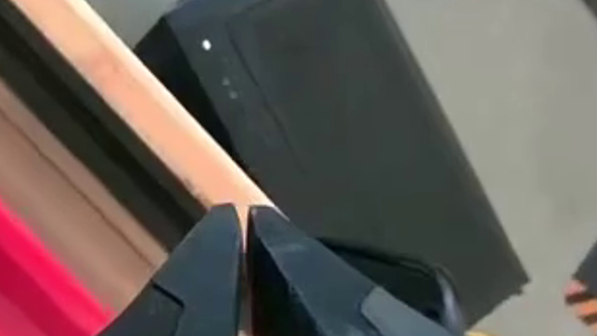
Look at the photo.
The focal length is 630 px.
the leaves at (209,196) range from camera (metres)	No leaves visible.
pixel of the dark box	(354,118)
